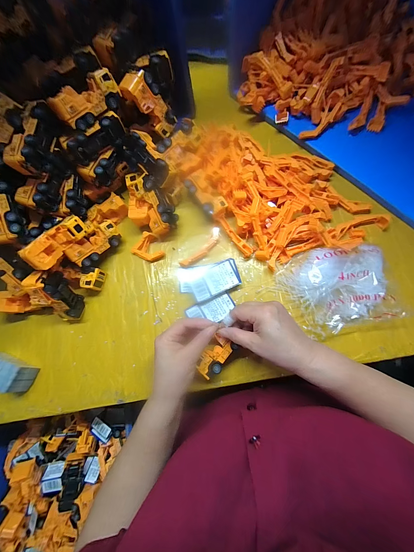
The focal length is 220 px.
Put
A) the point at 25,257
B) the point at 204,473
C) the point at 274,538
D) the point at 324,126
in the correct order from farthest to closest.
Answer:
the point at 324,126 → the point at 25,257 → the point at 204,473 → the point at 274,538

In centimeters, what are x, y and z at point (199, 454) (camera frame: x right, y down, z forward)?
(-0.9, 20.0, 24.6)

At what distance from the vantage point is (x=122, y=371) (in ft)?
1.236

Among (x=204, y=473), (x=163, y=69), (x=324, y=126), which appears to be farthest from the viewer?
(x=324, y=126)

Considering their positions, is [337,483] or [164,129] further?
[164,129]

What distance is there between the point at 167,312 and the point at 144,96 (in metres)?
0.346

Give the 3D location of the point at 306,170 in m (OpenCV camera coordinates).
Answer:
(0.178, -0.189, 0.413)

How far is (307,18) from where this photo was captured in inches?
15.58

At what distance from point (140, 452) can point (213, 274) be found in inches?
10.56

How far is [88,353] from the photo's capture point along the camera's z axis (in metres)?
0.390

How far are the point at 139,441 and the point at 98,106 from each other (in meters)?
0.471

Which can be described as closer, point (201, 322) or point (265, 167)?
point (201, 322)

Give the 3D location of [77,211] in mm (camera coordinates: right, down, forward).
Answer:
(-229, -113, 393)

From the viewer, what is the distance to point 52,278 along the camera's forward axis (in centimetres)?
34.4

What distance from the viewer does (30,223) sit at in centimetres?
36.5

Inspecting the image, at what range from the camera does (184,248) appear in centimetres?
42.4

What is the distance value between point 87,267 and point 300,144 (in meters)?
0.461

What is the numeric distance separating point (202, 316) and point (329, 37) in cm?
52.5

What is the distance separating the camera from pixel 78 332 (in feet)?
1.311

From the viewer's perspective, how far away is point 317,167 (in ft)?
1.386

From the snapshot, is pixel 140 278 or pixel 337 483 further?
pixel 140 278

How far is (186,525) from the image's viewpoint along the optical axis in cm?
18.4

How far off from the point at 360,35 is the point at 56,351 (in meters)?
0.756
